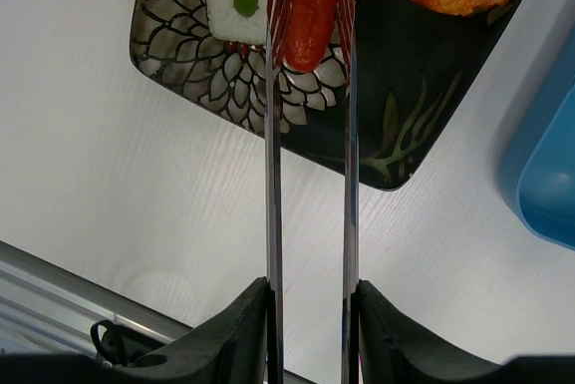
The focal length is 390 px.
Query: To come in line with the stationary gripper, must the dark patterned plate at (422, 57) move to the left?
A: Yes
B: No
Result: A
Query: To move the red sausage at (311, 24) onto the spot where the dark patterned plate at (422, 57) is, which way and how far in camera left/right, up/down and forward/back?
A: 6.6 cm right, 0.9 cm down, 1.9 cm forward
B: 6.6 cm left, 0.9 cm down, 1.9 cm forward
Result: A
